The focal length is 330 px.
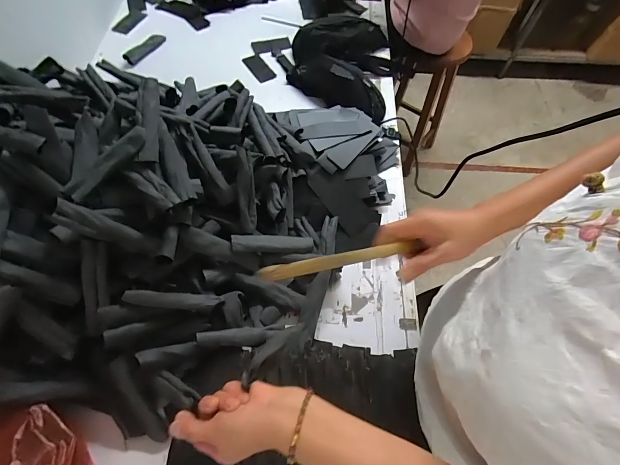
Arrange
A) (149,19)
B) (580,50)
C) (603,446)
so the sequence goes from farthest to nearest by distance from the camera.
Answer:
(580,50) > (149,19) > (603,446)

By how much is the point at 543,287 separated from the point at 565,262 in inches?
0.86

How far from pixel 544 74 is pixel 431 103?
114.9 cm

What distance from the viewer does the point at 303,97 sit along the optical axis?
3.011ft

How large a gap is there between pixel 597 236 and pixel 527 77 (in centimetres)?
245.6

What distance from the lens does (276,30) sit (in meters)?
1.096

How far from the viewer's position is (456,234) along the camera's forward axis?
384 mm

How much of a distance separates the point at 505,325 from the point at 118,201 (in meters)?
0.543

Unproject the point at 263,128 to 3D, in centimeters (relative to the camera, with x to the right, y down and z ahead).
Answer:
(-9.5, -21.3, 68.7)

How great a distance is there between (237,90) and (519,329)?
0.779 m

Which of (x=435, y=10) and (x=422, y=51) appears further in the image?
(x=422, y=51)

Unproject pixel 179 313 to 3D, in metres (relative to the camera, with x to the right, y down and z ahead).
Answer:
(-0.216, 0.134, 0.552)

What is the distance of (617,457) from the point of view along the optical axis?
0.164 m

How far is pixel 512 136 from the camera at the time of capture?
1.972 meters

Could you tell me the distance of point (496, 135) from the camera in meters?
1.938

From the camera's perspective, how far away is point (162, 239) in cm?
53.8

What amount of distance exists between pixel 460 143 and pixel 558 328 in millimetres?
1898

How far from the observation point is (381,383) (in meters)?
0.530

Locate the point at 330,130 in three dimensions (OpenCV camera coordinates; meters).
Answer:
(0.045, -0.227, 0.742)

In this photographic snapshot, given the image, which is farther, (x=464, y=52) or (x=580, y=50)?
(x=580, y=50)

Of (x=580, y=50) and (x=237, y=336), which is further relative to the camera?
(x=580, y=50)

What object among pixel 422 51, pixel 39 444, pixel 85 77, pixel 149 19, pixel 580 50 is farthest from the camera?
pixel 580 50

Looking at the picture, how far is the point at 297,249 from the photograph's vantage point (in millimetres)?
627
